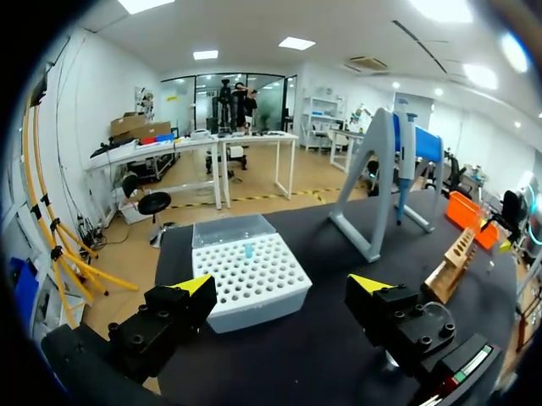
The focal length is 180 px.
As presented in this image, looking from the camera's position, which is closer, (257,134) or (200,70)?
(257,134)

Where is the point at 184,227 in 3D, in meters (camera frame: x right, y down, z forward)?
(-0.215, 0.036, 0.361)

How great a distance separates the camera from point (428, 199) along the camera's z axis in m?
0.606

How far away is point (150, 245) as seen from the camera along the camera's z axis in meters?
1.283

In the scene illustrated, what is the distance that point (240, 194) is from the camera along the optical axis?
7.140ft

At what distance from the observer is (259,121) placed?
5.330 meters

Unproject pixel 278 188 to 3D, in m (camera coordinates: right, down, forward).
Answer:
(-0.028, -0.318, 2.388)

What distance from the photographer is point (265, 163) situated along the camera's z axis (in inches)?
128.02

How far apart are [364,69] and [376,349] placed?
526.5 cm

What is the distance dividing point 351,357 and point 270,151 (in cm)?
422.2

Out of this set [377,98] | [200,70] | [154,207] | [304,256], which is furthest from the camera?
[377,98]

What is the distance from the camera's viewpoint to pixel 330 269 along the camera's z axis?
0.968ft

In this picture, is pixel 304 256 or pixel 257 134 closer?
pixel 304 256

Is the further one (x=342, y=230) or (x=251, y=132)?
(x=251, y=132)

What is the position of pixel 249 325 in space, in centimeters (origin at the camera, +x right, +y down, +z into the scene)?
(-3.9, 14.4, 19.4)

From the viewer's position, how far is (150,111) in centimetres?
302.0

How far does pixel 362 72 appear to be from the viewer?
3.381 metres

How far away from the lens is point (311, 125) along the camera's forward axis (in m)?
4.159

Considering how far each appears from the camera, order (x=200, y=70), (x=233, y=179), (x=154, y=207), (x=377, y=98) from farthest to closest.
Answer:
(x=377, y=98), (x=200, y=70), (x=233, y=179), (x=154, y=207)

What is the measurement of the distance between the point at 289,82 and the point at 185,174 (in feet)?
14.897

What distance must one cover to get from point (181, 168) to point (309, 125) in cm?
317.0

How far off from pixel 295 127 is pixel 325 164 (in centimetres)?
193.0

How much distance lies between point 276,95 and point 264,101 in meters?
0.450
